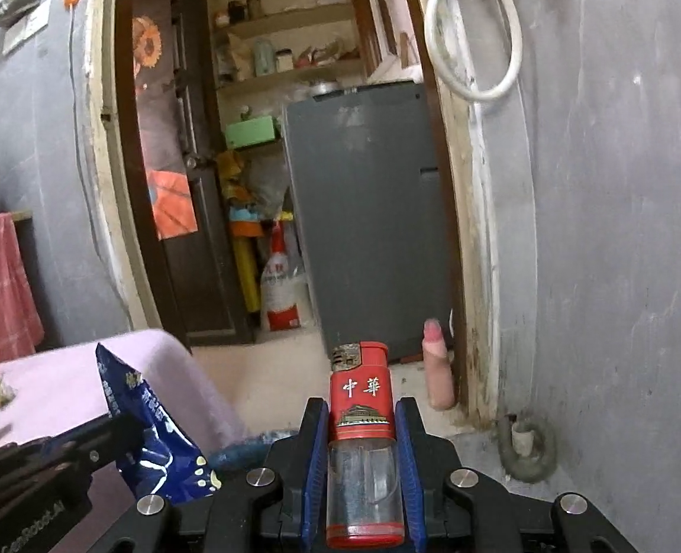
Quick one: depth of the blue bin at (248, 443)?

31.6 centimeters.

For this image, is the camera closer to point (225, 140) or not, when compared with the upright red lighter at (363, 440)?

Nope.

Could you figure out which of point (141, 199) and point (445, 254) is farther away?

Point (445, 254).

Which one's nearer, point (503, 419) or point (560, 319)?

Point (560, 319).

